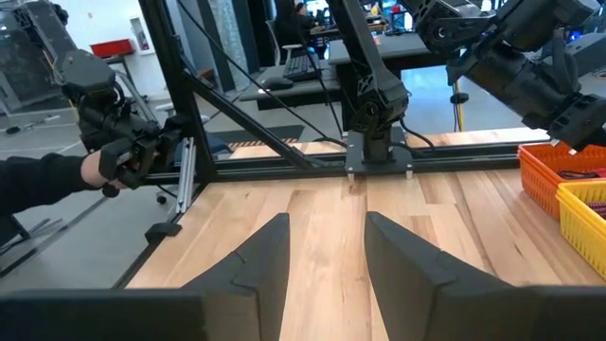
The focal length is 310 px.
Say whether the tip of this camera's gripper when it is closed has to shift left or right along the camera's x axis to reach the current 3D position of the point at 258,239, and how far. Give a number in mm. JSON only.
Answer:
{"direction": "left", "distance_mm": 22}

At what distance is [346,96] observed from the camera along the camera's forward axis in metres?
0.99

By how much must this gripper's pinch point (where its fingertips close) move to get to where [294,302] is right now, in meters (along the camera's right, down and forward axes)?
(-0.018, 0.135, 0.252)

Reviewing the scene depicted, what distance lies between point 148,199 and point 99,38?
12.910ft

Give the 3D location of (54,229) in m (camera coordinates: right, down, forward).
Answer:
(-1.775, 0.412, 2.196)

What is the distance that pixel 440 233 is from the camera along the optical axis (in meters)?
0.43

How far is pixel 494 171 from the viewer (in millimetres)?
542

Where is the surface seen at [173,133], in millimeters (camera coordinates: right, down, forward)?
(-236, -74, 571)

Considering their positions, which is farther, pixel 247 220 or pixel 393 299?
pixel 247 220

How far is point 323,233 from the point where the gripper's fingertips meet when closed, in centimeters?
36.4

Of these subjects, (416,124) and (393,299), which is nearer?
(393,299)

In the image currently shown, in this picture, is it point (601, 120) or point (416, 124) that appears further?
point (416, 124)

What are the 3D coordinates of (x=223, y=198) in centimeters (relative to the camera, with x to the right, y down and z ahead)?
(-14.9, 5.0, 60.0)

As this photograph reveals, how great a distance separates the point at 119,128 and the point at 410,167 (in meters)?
0.49

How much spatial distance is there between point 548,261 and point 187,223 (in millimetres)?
524

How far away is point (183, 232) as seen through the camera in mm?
520

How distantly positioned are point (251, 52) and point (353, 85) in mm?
4496

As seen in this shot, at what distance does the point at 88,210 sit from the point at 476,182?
8.884ft

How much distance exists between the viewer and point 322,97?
1.03m

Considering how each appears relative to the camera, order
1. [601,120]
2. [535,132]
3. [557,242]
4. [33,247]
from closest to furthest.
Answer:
[601,120] < [557,242] < [535,132] < [33,247]

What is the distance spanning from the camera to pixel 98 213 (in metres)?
2.32

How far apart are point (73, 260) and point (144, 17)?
1.92 m

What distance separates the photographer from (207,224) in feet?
1.74

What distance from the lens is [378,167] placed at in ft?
1.88

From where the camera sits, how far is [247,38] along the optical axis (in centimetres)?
495.8

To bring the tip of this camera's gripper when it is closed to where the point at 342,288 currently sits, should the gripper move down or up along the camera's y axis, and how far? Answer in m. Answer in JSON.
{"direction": "down", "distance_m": 0.121}

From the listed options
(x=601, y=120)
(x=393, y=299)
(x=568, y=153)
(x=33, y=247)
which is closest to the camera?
(x=393, y=299)
